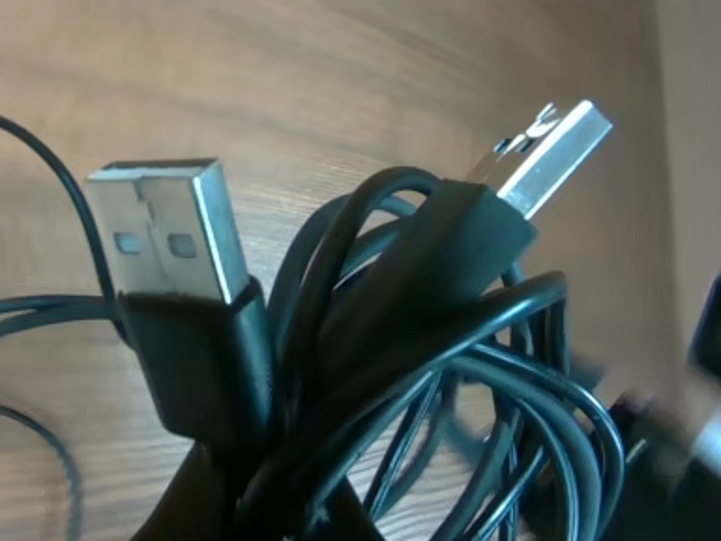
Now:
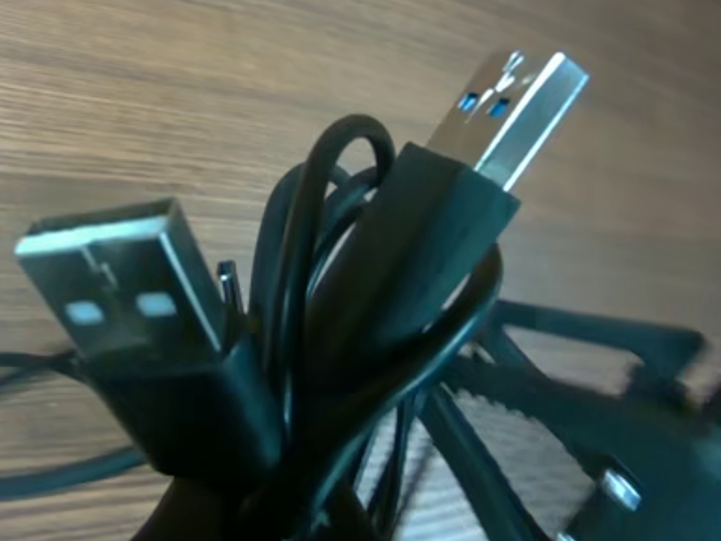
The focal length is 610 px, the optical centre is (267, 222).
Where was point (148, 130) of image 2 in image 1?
[62, 128]
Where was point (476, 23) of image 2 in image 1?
[382, 47]
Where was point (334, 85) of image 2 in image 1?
[248, 96]
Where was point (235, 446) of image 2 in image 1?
on the gripper
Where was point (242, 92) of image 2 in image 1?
[159, 97]
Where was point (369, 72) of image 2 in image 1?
[282, 86]
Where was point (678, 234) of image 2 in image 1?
[545, 253]
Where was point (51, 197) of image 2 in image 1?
out of view
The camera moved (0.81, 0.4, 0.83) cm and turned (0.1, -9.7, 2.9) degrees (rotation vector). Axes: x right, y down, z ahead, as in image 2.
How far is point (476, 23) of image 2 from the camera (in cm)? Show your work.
In image 1: (382, 47)
Lens distortion: small
With the camera's turn undone = (382, 47) rotated by (-0.1, 9.7, -2.9) degrees = (484, 31)
Disparity in x = 484 - 476 = 8 px, too small to triangulate
Depth ≈ 42.9 cm
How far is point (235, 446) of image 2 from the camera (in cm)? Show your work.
In image 1: it moves with the camera, so can't triangulate
Depth ≈ 7.4 cm
